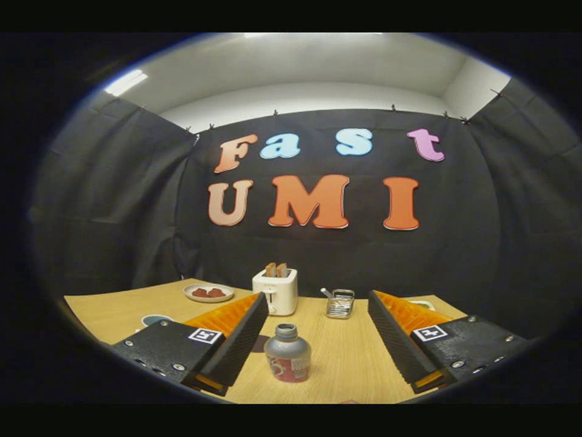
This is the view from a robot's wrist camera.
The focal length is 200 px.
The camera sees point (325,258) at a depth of 91.7 centimeters.
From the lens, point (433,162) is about 82.9 centimeters away.
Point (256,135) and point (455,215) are 126.9 centimeters apart.
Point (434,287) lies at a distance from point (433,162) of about 76.4 centimeters.
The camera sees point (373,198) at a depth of 88.9 centimeters.
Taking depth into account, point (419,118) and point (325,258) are 112.4 centimeters apart.
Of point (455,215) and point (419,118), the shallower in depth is point (455,215).
